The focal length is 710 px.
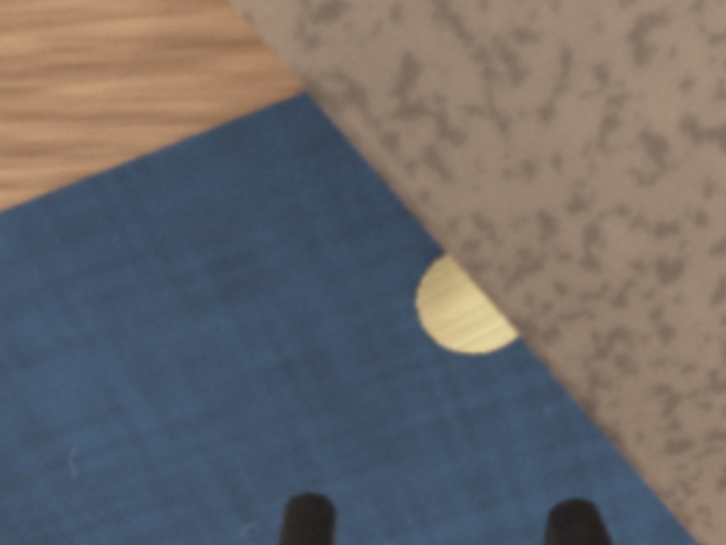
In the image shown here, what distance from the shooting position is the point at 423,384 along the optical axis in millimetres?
140

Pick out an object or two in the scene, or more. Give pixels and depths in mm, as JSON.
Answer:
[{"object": "coin", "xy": [459, 311], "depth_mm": 132}, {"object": "box", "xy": [693, 90], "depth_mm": 47}]

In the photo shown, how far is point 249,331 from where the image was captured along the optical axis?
0.443ft

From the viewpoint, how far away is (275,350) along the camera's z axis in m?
0.137

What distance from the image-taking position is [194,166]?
122 mm

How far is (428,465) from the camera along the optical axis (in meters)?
0.148

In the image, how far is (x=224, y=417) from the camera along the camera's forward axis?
14.3 cm

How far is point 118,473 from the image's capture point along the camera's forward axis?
0.148 metres

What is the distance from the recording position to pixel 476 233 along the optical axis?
0.167 feet
